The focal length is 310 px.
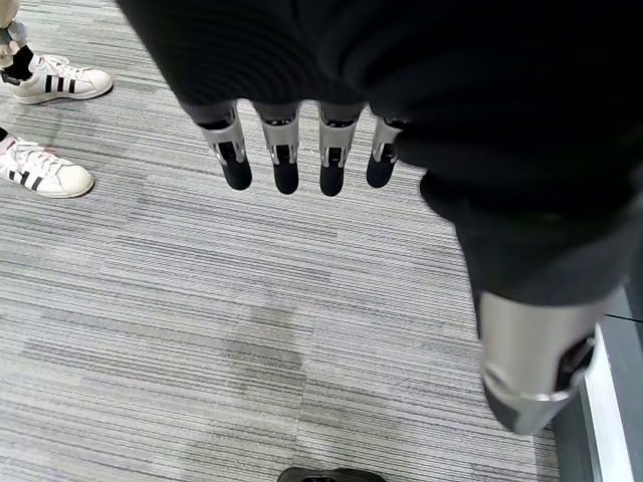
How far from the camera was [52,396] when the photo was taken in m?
0.540

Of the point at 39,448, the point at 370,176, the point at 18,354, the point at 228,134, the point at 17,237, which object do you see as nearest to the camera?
the point at 228,134

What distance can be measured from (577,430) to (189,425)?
63.8cm

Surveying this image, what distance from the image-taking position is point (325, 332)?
2.114 ft

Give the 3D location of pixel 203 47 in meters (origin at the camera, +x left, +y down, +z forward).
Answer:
(0.025, -0.042, 0.063)

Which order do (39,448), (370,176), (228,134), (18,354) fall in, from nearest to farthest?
1. (228,134)
2. (370,176)
3. (39,448)
4. (18,354)

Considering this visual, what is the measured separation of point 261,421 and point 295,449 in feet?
0.251

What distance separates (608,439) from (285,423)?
499 millimetres

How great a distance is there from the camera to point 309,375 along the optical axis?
0.605 m

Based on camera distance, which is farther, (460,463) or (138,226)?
(138,226)

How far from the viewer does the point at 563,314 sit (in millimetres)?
45

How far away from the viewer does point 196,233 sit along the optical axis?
712 millimetres

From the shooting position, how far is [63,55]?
0.997m

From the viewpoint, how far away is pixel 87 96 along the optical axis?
2.892 feet

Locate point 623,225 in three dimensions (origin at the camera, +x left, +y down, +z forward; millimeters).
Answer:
(-40, -5, 43)

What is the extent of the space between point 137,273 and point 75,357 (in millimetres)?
182

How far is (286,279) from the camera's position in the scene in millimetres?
687

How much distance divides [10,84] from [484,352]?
131.8 cm

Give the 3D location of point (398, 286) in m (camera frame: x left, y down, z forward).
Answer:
(-0.158, 0.063, 0.710)

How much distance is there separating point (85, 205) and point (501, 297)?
88.9 cm

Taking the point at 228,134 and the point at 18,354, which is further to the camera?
the point at 18,354

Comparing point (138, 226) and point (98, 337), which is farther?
point (138, 226)

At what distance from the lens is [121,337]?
59.6cm
